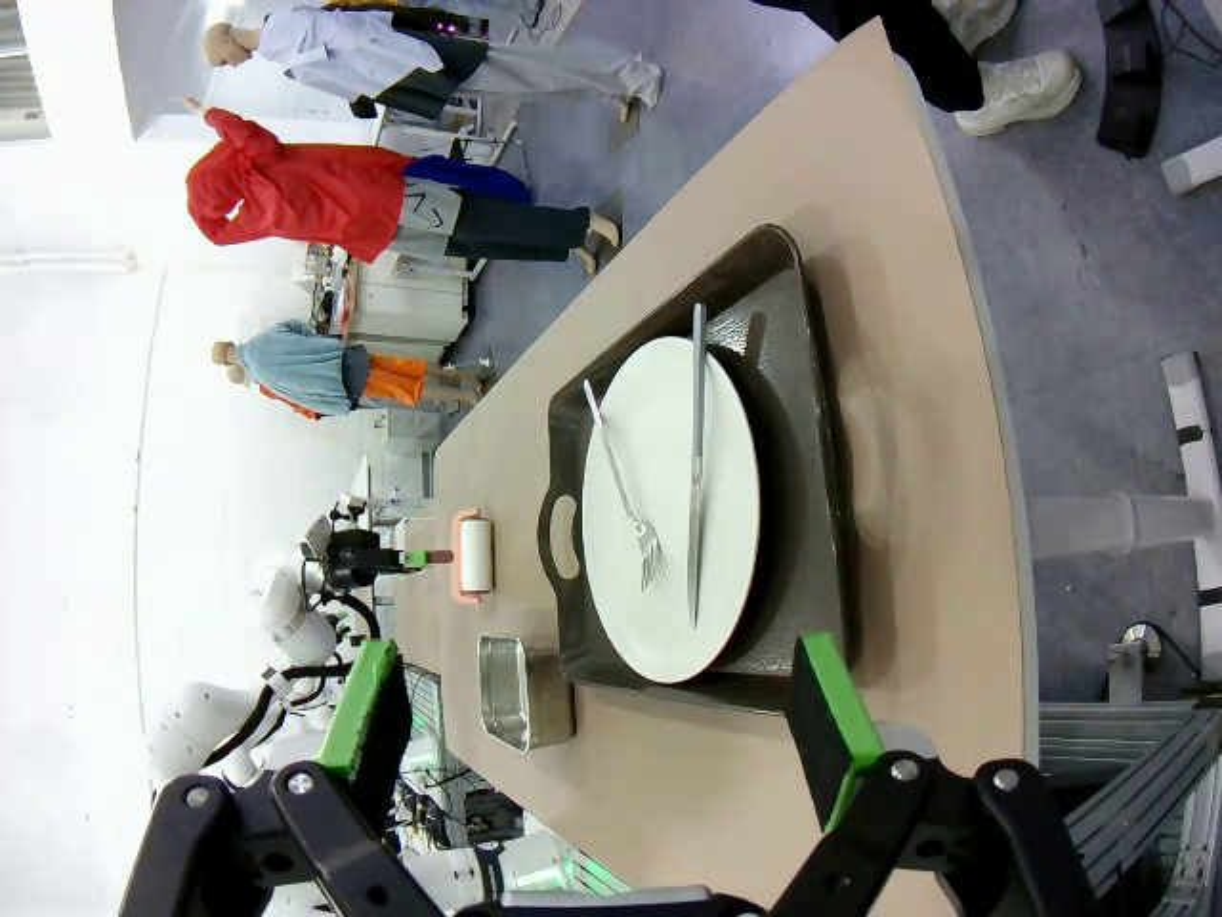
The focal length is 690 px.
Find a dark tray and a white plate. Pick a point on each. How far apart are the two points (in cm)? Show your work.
Dark tray: at (766, 319), depth: about 44.1 cm
White plate: at (646, 402), depth: about 55.1 cm
Difference in the image plane: about 8.7 cm
Depth difference = 55.1 - 44.1 = 11.0 cm
Distance = sqrt(difference in the image plane^2 + depth difference^2) = sqrt(8.7^2 + 11.0^2) = 14.0 cm
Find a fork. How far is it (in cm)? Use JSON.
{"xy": [646, 539], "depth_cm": 54.7}
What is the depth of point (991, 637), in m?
0.282
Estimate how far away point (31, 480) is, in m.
3.609
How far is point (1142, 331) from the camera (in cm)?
86.2
